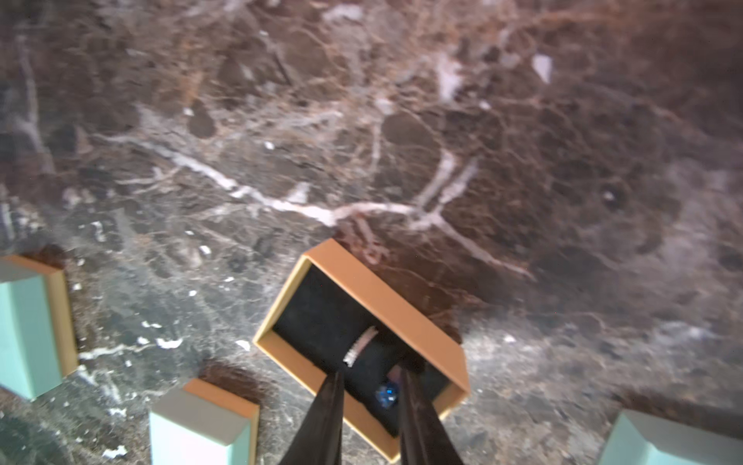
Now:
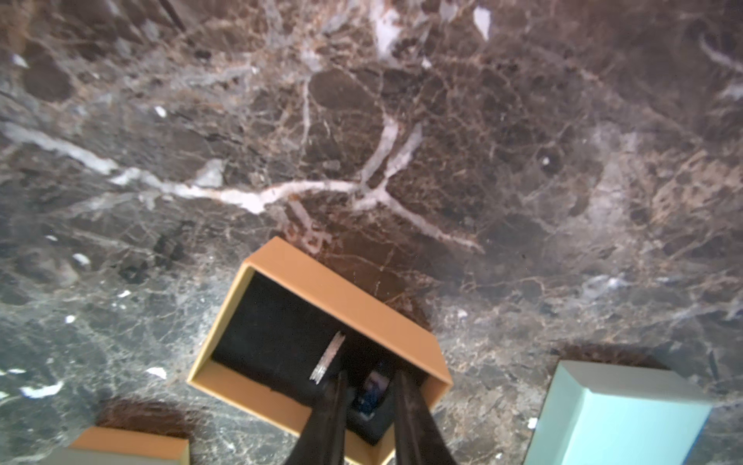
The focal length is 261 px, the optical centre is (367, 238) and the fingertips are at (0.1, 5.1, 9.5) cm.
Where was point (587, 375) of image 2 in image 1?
[656, 431]
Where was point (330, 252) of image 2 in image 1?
[386, 265]
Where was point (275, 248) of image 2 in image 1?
[328, 247]
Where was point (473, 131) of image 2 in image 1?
[529, 165]
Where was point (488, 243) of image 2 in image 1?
[541, 272]
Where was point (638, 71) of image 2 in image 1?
[727, 106]
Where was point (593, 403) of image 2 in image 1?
[659, 461]
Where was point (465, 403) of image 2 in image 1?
[508, 432]
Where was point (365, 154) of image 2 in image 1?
[423, 182]
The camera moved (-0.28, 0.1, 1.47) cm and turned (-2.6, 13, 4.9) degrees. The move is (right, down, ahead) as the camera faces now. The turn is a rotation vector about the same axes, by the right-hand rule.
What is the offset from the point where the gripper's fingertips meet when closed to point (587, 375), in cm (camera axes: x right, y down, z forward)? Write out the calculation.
Match in image 1: (656, 431)
Lens distortion: small
Corrected for the turn = (656, 431) rotated by (2.6, -13, -4.9) degrees = (555, 363)
Disparity in x = 555 - 587 = -32 px
Pixels from centre = 555 - 367 = 188 px
Depth = (focal length * move right - pixels from centre * move ahead) / disparity = (261 * (-0.28) - 188 * 1.47) / (-32) = (-73.08 - 276.36) / (-32) = -349.44 / (-32) = 10.9 cm
Right of the camera ~ 9.2 cm
Down from the camera ~ 5.3 cm
From the fingertips = (right, down, depth) - fingertips = (9.2, 5.3, 10.9) - (0.1, 5.1, 9.5) = (9.1, 0.2, 1.4) cm
Between the fingers? no
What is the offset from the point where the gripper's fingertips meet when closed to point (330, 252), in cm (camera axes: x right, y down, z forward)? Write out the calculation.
Match in image 1: (386, 265)
Lens distortion: small
Corrected for the turn = (386, 265) rotated by (2.6, -13, -4.9) degrees = (328, 254)
Disparity in x = 328 - 330 = -2 px, too small to triangulate
Depth ~ 10.3 cm
Right of the camera = (x - centre x) * depth / focal length = (330 - 367) * 10.3 / 261 = -1.5 cm
Down from the camera = (y - centre y) * depth / focal length = (252 - 238) * 10.3 / 261 = 0.6 cm
From the fingertips = (right, down, depth) - fingertips = (-1.5, 0.6, 10.3) - (0.1, 5.1, 9.5) = (-1.6, -4.5, 0.8) cm
Between the fingers? no
